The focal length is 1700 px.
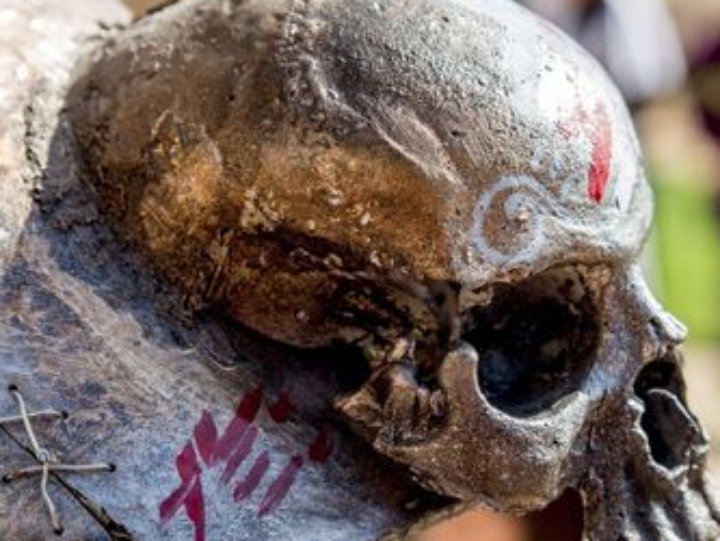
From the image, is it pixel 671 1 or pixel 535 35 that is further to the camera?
pixel 671 1

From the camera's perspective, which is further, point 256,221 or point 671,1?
point 671,1

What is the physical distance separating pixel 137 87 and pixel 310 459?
0.15 meters

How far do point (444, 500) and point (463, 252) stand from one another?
0.35ft

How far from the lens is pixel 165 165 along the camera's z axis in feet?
2.05

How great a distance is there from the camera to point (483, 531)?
1973 mm

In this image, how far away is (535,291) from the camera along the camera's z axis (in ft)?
2.10

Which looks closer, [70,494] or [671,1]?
[70,494]

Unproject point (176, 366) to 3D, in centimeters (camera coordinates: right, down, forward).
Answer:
(-7, 4, 63)

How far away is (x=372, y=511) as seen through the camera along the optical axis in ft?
2.09

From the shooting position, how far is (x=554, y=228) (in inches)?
23.8

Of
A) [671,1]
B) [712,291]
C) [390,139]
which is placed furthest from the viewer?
[671,1]

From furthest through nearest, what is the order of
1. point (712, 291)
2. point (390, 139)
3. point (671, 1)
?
point (671, 1) > point (712, 291) > point (390, 139)

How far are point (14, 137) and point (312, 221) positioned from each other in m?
0.13

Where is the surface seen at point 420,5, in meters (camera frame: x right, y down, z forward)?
(0.02, -0.10, 0.62)

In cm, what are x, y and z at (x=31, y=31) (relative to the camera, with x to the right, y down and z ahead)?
(-13, -10, 69)

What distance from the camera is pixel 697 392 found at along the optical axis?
6.10 metres

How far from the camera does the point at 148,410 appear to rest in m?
0.63

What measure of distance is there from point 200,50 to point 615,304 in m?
0.18

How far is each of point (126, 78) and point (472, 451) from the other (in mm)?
193

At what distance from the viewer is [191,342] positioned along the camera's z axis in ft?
2.09

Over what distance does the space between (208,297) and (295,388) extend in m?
0.05

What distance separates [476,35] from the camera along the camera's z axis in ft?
2.02
